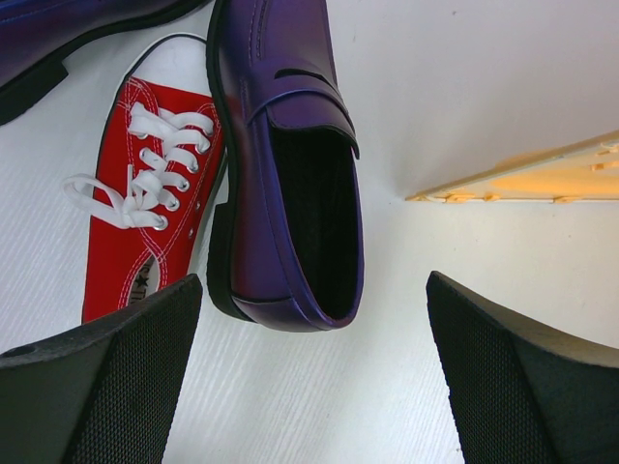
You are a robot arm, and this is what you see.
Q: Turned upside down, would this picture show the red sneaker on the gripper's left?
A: No
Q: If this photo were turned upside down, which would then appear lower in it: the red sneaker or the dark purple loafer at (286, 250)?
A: The red sneaker
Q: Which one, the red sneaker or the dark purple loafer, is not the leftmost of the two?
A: The dark purple loafer
